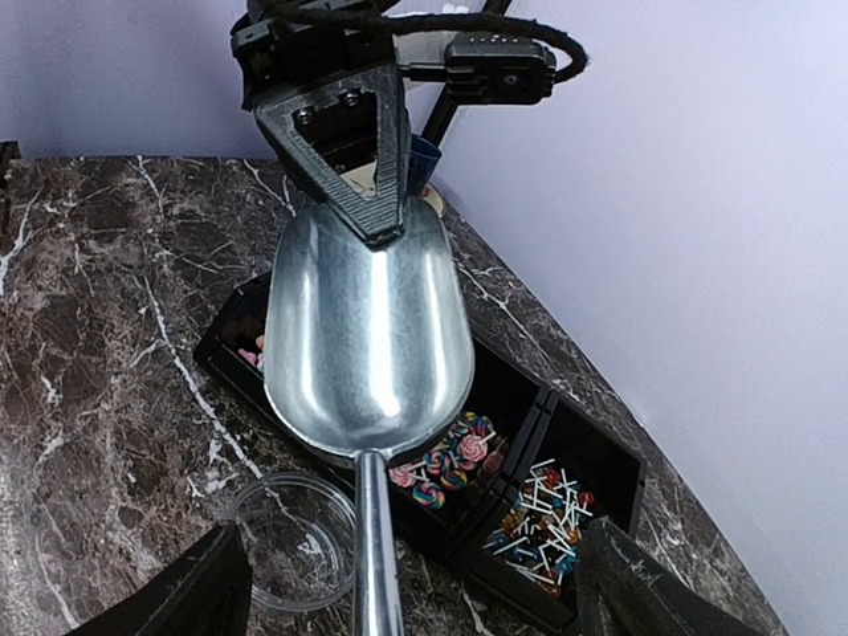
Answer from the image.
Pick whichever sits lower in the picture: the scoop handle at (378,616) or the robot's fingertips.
The scoop handle at (378,616) is lower in the picture.
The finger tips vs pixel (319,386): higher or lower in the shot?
In the shot, the finger tips appear lower than pixel (319,386).
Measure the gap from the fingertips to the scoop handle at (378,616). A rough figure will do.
1 inch, roughly.
